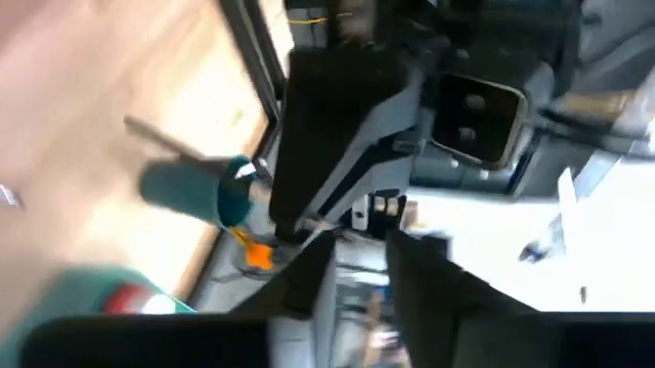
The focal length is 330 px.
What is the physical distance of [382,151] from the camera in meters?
0.162

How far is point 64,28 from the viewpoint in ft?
0.884

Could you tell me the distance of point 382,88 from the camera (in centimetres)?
13.6

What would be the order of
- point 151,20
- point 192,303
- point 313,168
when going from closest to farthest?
1. point 313,168
2. point 151,20
3. point 192,303

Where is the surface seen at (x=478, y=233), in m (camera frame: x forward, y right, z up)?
(4.054, 1.776, -0.605)

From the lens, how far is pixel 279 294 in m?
0.063

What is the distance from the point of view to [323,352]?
0.073 m

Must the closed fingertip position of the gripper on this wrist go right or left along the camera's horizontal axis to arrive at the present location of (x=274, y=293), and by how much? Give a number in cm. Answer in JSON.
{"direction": "left", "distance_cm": 2.2}

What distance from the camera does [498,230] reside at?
4.035 metres

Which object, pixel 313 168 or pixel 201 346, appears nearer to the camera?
pixel 201 346

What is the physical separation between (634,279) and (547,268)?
834mm

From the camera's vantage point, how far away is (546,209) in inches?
159.88

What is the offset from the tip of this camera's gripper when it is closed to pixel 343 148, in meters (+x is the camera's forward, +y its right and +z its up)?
(0.017, -0.007, 0.032)

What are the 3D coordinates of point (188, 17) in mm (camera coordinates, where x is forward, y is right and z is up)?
(401, -178, 204)

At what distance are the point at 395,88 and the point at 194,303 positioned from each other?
440 mm

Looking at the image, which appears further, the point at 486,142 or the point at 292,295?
the point at 486,142

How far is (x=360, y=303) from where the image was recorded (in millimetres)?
3126

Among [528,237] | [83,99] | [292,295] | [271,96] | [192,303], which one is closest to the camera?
[292,295]

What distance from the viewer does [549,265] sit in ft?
11.960

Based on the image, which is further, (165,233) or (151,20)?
(165,233)

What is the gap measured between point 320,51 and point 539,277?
4.256 m

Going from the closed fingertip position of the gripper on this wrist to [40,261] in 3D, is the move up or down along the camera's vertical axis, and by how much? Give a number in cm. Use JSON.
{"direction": "down", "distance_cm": 4.6}

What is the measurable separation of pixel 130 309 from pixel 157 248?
0.477 feet

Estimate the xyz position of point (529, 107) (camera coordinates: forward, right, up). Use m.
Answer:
(0.152, 0.090, 0.035)

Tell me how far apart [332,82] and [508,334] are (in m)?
0.120

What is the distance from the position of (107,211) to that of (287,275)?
13.17 inches

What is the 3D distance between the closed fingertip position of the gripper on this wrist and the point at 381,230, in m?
0.119
